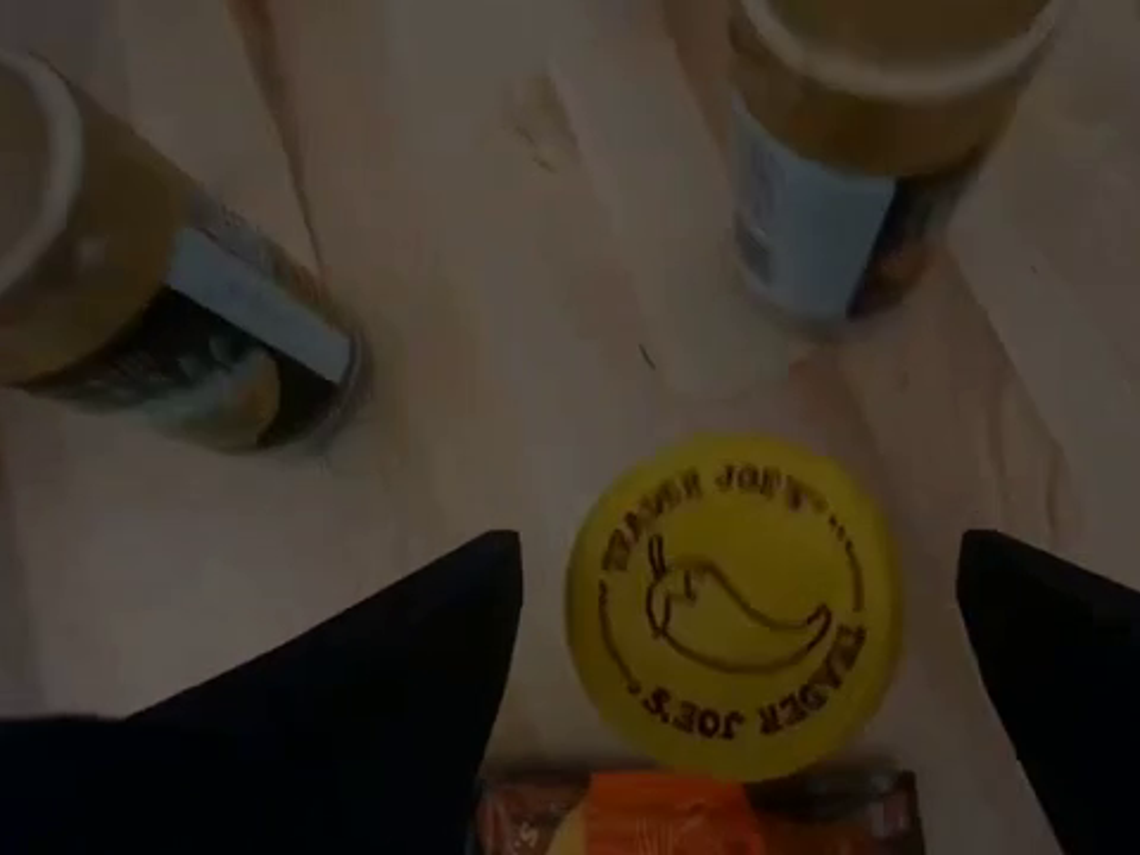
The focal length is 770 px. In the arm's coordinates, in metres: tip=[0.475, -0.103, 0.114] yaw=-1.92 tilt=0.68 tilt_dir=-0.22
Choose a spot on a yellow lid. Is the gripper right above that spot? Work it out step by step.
Yellow lid: at (735, 616)
Spot straight below the gripper: (751, 569)
Error right in the image: about -0.002 m
Error up in the image: about -0.007 m
Image right, in the arm's axes = (cos(yaw), sin(yaw)) = (cos(-1.92), sin(-1.92)) = (-0.342, -0.940)
Image up, in the arm's axes = (-sin(yaw), cos(yaw)) = (0.940, -0.342)
Move = error right * image right + error up * image up = -0.002 * (-0.342, -0.940) + (-0.007) * (0.940, -0.342) = (-0.006, 0.004) m
New position = tip + move = (0.475, -0.103) + (-0.006, 0.004) = (0.469, -0.099) m
Distance to move = sqrt((-0.006)^2 + 0.004^2) = 0.007 m
Lined up (within 0.02 m)? 0.007 < 0.02, so yes
